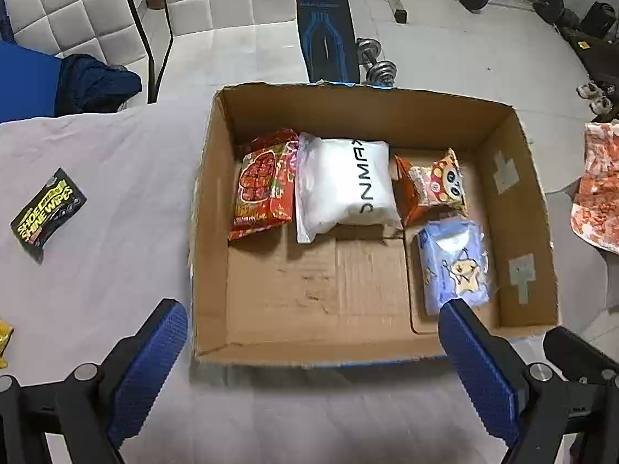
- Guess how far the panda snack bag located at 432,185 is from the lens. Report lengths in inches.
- 13.5 in from the camera.
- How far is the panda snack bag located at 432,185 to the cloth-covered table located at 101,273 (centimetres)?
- Close to 39.0 cm.
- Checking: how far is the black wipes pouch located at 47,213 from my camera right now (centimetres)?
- 34.4 cm or so.
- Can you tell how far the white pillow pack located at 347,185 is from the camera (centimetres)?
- 32.8 cm or so.
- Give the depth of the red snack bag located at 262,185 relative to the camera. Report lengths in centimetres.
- Its depth is about 33.8 cm.
